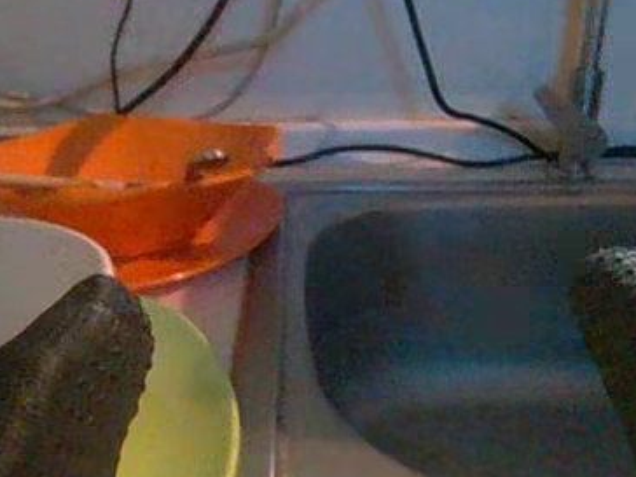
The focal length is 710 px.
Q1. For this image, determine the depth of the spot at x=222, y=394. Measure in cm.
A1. About 26.0 centimeters from the camera.

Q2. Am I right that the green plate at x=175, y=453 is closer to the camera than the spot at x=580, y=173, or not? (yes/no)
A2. Yes

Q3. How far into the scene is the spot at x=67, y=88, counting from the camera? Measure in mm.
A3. Estimated at 559 millimeters.

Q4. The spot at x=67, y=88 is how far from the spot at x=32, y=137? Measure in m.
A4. Somewhere around 0.116 meters.

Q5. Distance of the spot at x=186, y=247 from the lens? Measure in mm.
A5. 414 millimeters or so.

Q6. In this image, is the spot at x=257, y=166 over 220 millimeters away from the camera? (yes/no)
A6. Yes

